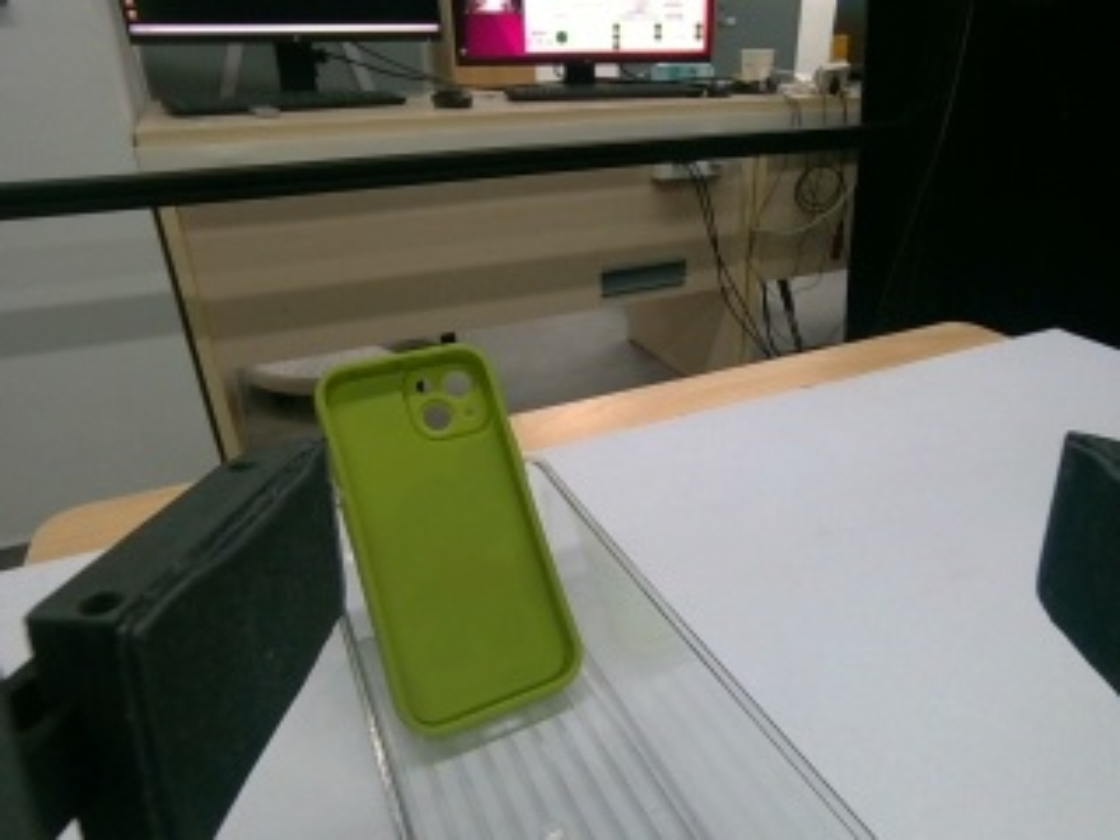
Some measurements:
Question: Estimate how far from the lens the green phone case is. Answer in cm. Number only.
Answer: 31.2

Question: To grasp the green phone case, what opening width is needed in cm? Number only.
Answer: 7.5

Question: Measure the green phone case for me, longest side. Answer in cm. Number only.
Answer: 16.0

